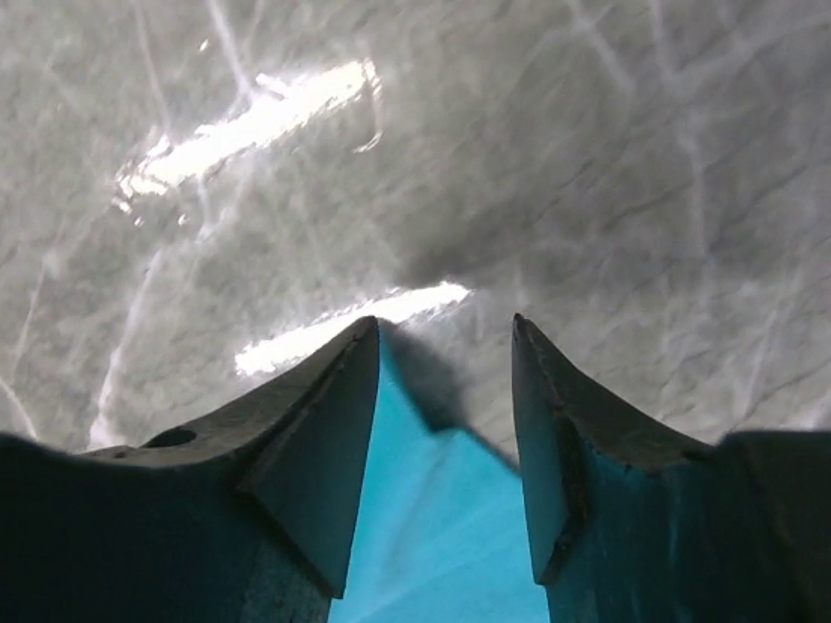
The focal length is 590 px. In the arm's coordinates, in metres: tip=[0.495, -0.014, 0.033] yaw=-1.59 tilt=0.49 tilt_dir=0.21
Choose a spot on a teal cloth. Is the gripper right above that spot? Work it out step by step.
Teal cloth: at (440, 551)
Where the gripper would land: (452, 302)
Error right in the picture ≈ -0.005 m
Error up in the picture ≈ -0.099 m
Picture right, in the arm's axes = (cos(yaw), sin(yaw)) = (cos(-1.59), sin(-1.59)) = (-0.019, -1.000)
Picture up, in the arm's axes = (-sin(yaw), cos(yaw)) = (1.000, -0.019)
Move = error right × picture right + error up × picture up = -0.005 × (-0.019, -1.000) + (-0.099) × (1.000, -0.019) = (-0.099, 0.007) m
Target = tip + move = (0.495, -0.014) + (-0.099, 0.007) = (0.396, -0.007) m
Distance to move = √((-0.099)² + 0.007²) = 0.099 m
Lined up (within 0.02 m)? 0.099 ≥ 0.02, so no
